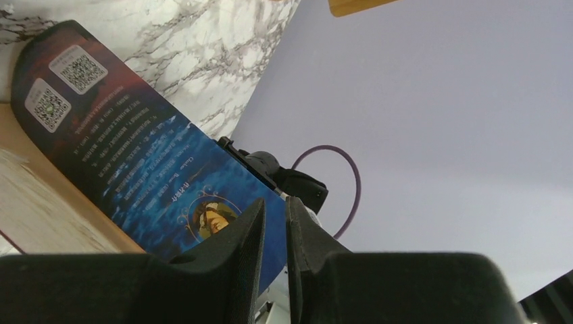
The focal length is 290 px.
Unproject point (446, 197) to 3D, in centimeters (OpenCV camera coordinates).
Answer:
(42.1, 8.5, 78.0)

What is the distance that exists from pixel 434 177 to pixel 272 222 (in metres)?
0.709

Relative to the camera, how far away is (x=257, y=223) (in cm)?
11.2

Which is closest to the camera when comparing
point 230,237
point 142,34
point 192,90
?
point 230,237

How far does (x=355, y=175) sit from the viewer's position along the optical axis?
0.830 metres

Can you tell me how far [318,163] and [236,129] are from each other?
262 millimetres

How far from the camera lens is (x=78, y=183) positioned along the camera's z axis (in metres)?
0.176

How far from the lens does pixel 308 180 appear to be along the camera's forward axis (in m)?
0.393

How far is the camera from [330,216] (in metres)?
0.911

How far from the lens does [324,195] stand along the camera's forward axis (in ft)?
1.281

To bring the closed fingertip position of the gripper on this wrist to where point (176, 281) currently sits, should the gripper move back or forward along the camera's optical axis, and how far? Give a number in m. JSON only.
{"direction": "back", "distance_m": 0.112}

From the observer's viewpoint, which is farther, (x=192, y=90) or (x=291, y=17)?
(x=291, y=17)

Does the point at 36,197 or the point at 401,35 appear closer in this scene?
the point at 36,197

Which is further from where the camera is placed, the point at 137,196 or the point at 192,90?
the point at 192,90

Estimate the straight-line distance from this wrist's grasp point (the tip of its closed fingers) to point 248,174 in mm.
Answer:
41

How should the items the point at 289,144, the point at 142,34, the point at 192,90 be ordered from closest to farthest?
the point at 142,34
the point at 192,90
the point at 289,144

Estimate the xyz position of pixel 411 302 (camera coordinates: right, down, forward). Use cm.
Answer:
(1.3, 1.5, 3.1)

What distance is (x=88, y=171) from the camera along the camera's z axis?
175 mm

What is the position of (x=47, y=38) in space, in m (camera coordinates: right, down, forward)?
(-0.156, -0.082, 0.187)

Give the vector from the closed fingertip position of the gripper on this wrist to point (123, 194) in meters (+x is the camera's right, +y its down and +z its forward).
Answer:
(-0.091, -0.002, 0.023)

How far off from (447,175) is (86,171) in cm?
79.1

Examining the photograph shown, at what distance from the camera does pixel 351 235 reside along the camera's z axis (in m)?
0.911

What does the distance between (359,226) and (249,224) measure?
83.9 cm

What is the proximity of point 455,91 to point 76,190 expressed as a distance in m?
0.748

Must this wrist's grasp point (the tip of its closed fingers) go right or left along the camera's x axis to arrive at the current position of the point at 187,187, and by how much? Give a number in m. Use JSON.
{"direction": "left", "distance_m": 0.054}

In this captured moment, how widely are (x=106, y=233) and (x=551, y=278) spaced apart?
3.491 feet

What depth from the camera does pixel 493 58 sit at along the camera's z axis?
637mm
